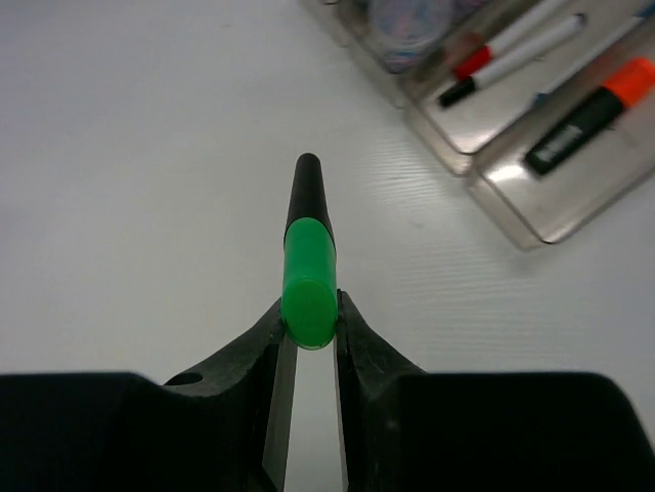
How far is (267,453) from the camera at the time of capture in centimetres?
7.6

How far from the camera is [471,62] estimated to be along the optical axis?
0.321 meters

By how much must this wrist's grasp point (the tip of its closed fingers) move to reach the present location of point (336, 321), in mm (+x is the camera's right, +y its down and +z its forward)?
(7, 1, -35)

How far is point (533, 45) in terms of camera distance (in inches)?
12.39

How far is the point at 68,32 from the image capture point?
427 millimetres

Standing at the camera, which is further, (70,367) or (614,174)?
(70,367)

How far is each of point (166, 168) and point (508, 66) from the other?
12.33 inches

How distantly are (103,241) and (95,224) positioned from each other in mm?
20

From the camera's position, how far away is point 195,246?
372mm

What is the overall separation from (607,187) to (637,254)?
54mm

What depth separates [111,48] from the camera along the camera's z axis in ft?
1.355

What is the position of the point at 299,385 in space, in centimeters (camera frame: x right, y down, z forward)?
(-2.5, 11.5, 33.9)

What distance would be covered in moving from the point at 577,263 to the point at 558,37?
177mm

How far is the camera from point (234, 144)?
373mm

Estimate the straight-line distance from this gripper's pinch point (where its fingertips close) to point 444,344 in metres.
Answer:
0.202

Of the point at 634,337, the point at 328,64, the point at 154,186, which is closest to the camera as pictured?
the point at 634,337

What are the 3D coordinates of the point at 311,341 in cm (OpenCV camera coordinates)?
(-0.5, 2.7, 11.6)

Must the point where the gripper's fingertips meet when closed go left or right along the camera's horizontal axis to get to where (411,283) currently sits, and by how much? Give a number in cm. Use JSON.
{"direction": "right", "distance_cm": 7.2}

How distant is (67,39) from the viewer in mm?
427

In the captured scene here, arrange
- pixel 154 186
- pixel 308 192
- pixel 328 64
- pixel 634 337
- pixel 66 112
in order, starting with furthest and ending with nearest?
pixel 66 112
pixel 154 186
pixel 328 64
pixel 634 337
pixel 308 192

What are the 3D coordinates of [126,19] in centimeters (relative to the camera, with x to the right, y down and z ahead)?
(-20.9, -23.6, 41.2)

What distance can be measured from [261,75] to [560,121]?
256 millimetres

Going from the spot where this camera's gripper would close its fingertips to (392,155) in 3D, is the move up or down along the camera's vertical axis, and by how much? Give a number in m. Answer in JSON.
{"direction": "up", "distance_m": 0.098}

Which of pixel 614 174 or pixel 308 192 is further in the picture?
pixel 614 174

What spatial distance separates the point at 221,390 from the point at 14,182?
1.605ft

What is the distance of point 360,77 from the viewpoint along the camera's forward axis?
0.353 meters
